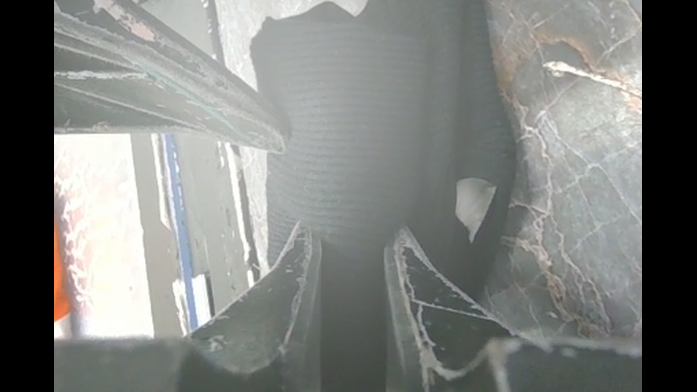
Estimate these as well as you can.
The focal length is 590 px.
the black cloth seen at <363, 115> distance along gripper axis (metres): 0.010
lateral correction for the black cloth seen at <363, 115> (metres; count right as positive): 0.001
